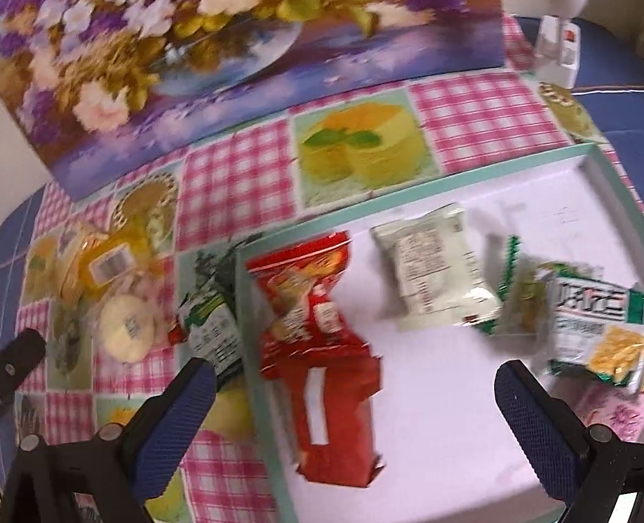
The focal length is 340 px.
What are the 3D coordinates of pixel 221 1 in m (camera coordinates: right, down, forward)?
(-0.097, -0.234, 0.227)

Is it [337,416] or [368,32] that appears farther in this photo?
[368,32]

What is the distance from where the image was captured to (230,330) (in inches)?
8.64

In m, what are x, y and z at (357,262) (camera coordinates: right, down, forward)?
(0.025, 0.001, 0.234)

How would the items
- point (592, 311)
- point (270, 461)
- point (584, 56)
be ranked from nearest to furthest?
point (592, 311)
point (270, 461)
point (584, 56)

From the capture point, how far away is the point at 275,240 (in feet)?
0.76

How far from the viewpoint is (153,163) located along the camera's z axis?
0.36 meters

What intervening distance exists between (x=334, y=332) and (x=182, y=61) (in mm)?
294

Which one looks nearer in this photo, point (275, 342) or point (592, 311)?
point (592, 311)

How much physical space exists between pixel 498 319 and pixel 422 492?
0.392ft

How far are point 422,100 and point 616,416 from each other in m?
0.30

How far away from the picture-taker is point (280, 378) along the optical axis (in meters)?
0.22

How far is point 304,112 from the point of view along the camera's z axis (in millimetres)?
314

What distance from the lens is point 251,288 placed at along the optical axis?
22.8cm

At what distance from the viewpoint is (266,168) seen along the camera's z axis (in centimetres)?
29.7

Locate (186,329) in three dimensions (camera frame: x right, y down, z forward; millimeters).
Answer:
(-100, 49, 229)

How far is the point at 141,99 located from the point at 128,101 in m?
0.02

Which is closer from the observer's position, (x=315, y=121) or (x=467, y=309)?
(x=467, y=309)

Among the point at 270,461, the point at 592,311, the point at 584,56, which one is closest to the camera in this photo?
the point at 592,311

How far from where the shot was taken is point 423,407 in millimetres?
186

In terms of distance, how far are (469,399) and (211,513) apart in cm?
20.9

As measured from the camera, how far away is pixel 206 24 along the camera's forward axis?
24.3 cm

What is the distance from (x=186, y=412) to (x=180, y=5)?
32.7 cm
